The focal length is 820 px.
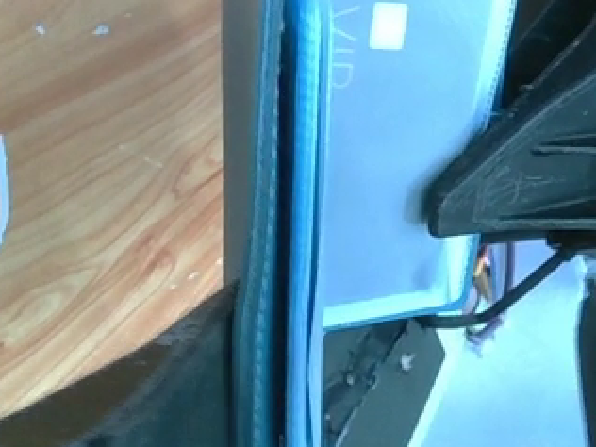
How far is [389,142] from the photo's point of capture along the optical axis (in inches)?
7.66

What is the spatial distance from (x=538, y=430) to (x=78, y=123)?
1.639 ft

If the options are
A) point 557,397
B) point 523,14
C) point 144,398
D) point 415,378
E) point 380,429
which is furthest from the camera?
point 557,397

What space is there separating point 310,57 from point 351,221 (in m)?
0.087

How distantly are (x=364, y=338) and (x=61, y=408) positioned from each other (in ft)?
1.107

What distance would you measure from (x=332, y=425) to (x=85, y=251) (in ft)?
0.534

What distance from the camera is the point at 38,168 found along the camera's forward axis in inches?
10.41

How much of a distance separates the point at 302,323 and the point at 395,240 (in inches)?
3.25

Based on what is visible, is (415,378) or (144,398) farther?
(415,378)

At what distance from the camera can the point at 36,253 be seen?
261 millimetres

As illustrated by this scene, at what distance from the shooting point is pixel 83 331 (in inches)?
10.72

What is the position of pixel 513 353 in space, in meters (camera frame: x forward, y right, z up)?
(0.618, 0.168, -0.101)

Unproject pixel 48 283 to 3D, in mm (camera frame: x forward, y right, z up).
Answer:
(263, -74, -18)

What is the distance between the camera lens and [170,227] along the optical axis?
31.1 centimetres

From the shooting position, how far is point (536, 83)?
0.684 feet

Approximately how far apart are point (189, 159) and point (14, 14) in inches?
3.34

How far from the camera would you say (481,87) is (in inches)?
7.93

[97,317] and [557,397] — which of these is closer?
[97,317]

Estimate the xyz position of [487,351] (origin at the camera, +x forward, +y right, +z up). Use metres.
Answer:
(0.569, 0.135, -0.091)

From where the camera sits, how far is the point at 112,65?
0.965 ft

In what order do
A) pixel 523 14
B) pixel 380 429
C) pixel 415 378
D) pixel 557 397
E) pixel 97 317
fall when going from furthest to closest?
1. pixel 557 397
2. pixel 415 378
3. pixel 380 429
4. pixel 97 317
5. pixel 523 14

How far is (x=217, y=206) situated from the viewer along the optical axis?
33.5cm
